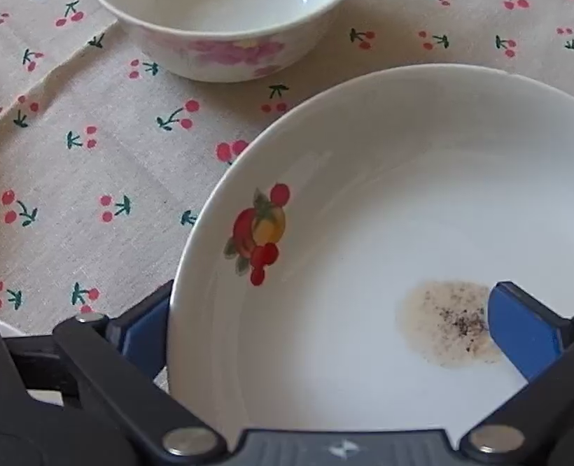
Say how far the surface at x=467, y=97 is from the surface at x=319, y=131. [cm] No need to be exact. around 5 centimetres
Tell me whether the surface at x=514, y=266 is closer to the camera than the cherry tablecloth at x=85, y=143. yes
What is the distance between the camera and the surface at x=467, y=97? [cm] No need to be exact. around 16 centimetres
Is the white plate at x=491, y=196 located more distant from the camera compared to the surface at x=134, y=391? yes
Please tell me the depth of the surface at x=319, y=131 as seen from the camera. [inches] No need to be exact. around 6 inches
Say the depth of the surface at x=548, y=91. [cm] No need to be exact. around 15 centimetres
